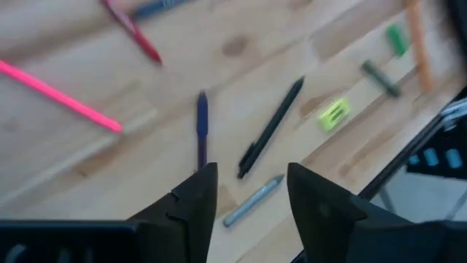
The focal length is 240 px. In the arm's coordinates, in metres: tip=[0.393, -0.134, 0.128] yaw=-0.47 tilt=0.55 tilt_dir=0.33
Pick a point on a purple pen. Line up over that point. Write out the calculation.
Purple pen: at (202, 131)
Going straight down, the gripper lands at: (189, 156)
Offset right in the image ≈ 0.013 m
Offset up in the image ≈ 0.026 m
Image right, in the arm's axes = (cos(yaw), sin(yaw)) = (cos(-0.47), sin(-0.47)) = (0.892, -0.453)
Image up, in the arm's axes = (-sin(yaw), cos(yaw)) = (0.453, 0.892)
Move = offset right * image right + offset up * image up = 0.013 * (0.892, -0.453) + 0.026 * (0.453, 0.892) = (0.023, 0.017) m
Target = tip + move = (0.393, -0.134) + (0.023, 0.017) = (0.416, -0.117) m
Length of the move = sqrt(0.023^2 + 0.017^2) = 0.029 m
Already lined up (within 0.02 m)? 0.029 >= 0.02, so no
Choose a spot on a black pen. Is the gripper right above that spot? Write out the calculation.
Black pen: at (270, 128)
Going straight down, the gripper lands at: (189, 156)
Offset right in the image ≈ 0.092 m
Offset up in the image ≈ 0.031 m
Image right, in the arm's axes = (cos(yaw), sin(yaw)) = (cos(-0.47), sin(-0.47)) = (0.892, -0.453)
Image up, in the arm's axes = (-sin(yaw), cos(yaw)) = (0.453, 0.892)
Move = offset right * image right + offset up * image up = 0.092 * (0.892, -0.453) + 0.031 * (0.453, 0.892) = (0.096, -0.014) m
Target = tip + move = (0.393, -0.134) + (0.096, -0.014) = (0.489, -0.148) m
Length of the move = sqrt(0.096^2 + (-0.014)^2) = 0.097 m
Lined up (within 0.02 m)? 0.097 >= 0.02, so no
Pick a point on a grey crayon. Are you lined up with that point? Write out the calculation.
Grey crayon: at (251, 202)
Going straight down, the gripper lands at: (189, 156)
Offset right in the image ≈ 0.070 m
Offset up in the image ≈ -0.053 m
Image right, in the arm's axes = (cos(yaw), sin(yaw)) = (cos(-0.47), sin(-0.47)) = (0.892, -0.453)
Image up, in the arm's axes = (-sin(yaw), cos(yaw)) = (0.453, 0.892)
Move = offset right * image right + offset up * image up = 0.070 * (0.892, -0.453) + (-0.053) * (0.453, 0.892) = (0.038, -0.079) m
Target = tip + move = (0.393, -0.134) + (0.038, -0.079) = (0.431, -0.213) m
Length of the move = sqrt(0.038^2 + (-0.079)^2) = 0.088 m
Lined up (within 0.02 m)? 0.088 >= 0.02, so no
